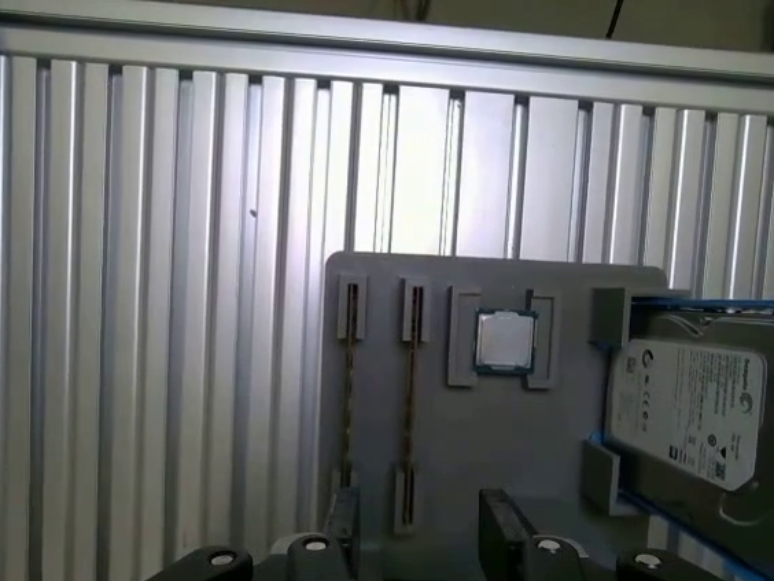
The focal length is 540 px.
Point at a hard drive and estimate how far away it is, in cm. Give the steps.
Position in the image: (714, 390)
Opposite edges: (712, 311), (712, 544)
Apparent size = 544 - 311 = 233 px
Actual size: about 10.1 cm
Depth = focal length * actual size / apparent size = 540 * 10.1 / 233 = 23.4 cm
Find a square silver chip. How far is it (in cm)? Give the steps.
Position in the image: (507, 330)
Opposite edges: (503, 372), (506, 310)
Apparent size = sqrt((506 - 503)^2 + (372 - 310)^2) = 62 px
Actual size: about 3.6 cm
Depth = focal length * actual size / apparent size = 540 * 3.6 / 62 = 31.4 cm
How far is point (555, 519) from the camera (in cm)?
33.1
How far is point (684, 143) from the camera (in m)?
0.327
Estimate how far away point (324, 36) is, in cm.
31.0
